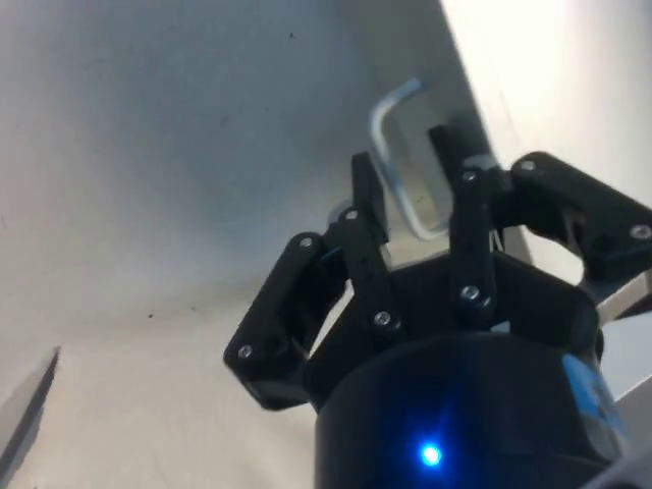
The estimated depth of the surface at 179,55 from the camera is 46 cm.
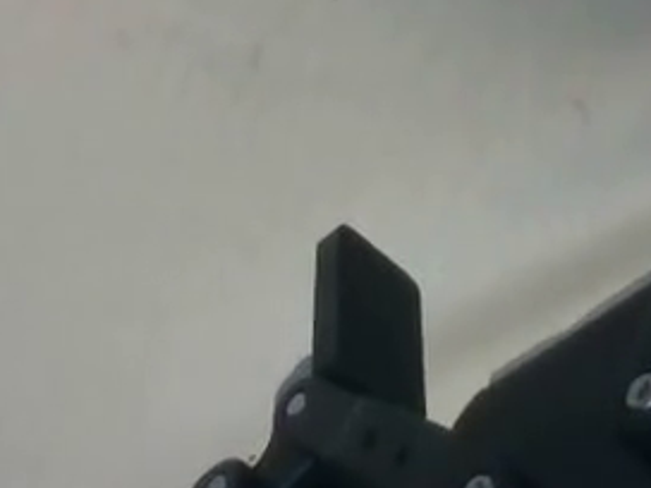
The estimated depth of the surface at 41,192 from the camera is 55 cm.
